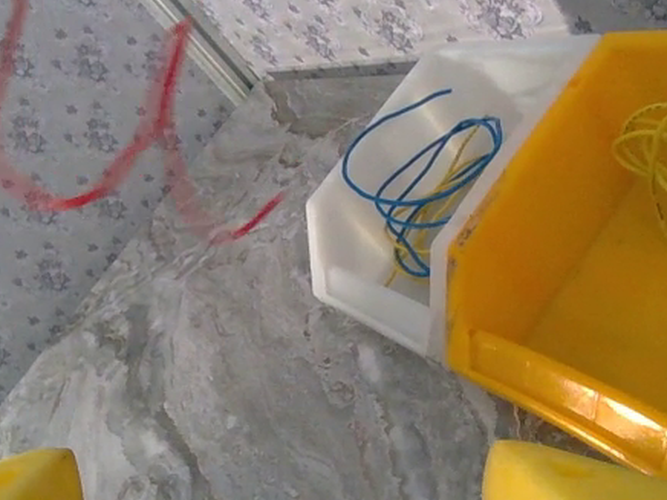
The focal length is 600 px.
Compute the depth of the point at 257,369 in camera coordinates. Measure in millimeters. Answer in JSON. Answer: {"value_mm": 436}
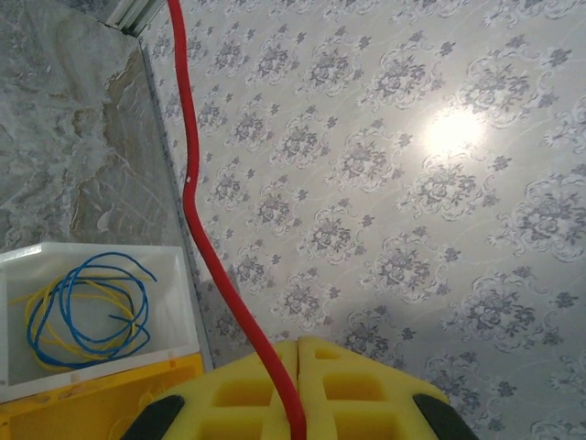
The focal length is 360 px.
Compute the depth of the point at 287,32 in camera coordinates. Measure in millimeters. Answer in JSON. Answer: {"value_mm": 433}
